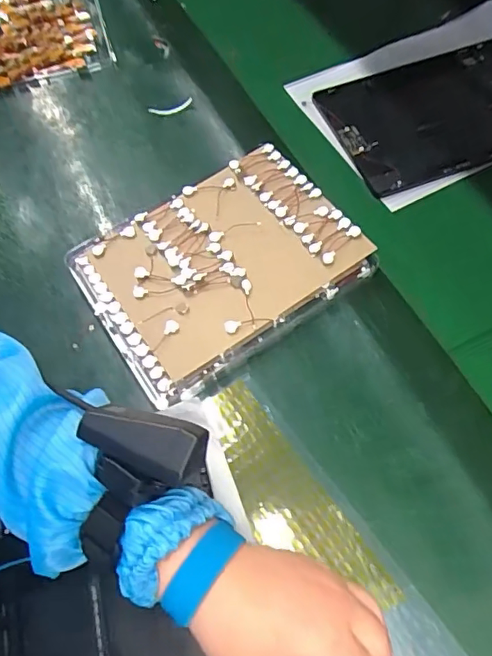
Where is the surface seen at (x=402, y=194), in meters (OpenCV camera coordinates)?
(0.148, -0.127, 0.498)

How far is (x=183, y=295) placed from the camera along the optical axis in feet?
1.418

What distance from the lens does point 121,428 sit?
0.960ft

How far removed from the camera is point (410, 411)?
1.328 ft

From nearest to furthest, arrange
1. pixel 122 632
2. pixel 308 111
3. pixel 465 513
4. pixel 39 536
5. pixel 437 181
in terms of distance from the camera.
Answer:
pixel 39 536 → pixel 122 632 → pixel 465 513 → pixel 437 181 → pixel 308 111

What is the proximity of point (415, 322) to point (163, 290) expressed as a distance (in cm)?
21.0

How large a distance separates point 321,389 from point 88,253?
9.09 inches

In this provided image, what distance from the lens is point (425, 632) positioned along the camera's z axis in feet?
1.081

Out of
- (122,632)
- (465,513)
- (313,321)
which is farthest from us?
(313,321)

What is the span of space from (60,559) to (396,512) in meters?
0.226

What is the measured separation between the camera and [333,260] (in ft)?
1.419

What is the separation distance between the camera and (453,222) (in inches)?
19.56

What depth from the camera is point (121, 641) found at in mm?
328

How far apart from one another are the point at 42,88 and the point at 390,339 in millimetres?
486

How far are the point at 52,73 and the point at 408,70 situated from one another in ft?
1.306

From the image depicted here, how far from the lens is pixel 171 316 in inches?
16.69

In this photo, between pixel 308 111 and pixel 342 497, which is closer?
pixel 342 497

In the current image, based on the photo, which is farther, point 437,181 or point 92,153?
point 92,153

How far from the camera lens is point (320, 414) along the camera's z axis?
1.355ft

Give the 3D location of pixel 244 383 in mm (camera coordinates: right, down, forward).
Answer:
(-1, 44, 419)

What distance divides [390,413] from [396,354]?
50 millimetres

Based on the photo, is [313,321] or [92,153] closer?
[313,321]

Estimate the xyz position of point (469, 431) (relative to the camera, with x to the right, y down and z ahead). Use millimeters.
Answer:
(165, 77, 387)
